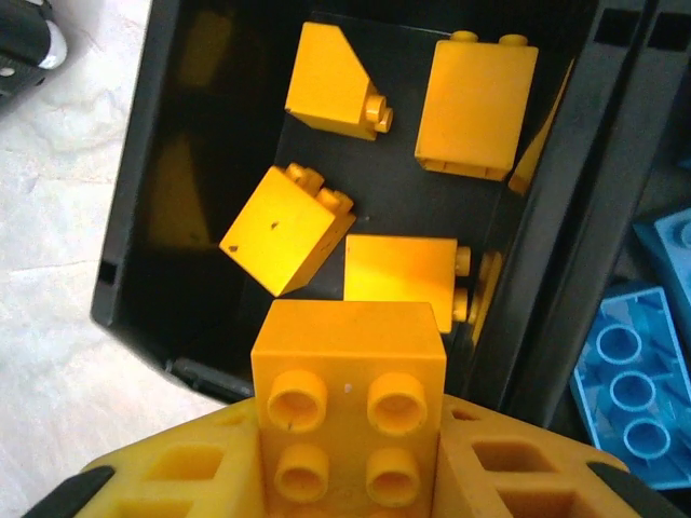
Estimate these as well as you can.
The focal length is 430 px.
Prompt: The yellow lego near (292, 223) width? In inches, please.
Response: Something like 1.5 in.

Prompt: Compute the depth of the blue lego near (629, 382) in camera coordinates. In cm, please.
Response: Somewhere near 14.1 cm.

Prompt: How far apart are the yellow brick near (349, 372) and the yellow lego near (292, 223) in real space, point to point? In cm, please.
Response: The distance is about 9.5 cm.

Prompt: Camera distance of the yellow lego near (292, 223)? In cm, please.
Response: Estimated at 15.7 cm.

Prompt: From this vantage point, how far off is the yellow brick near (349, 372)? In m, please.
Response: Looks like 0.070 m.

